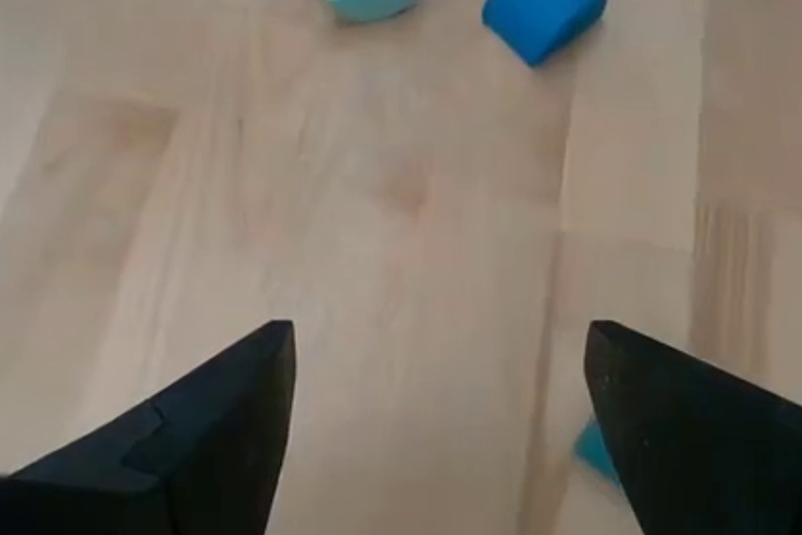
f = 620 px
If the robot grabbed at the view's centre and missed the blue cylinder @ (x=545, y=2), on which side of the blue cylinder @ (x=545, y=2) did that attempt land, left or right?
left
To centre the blue cylinder @ (x=545, y=2) in a zoomed-in view, which direction should the image itself be dragged, left or right?
left
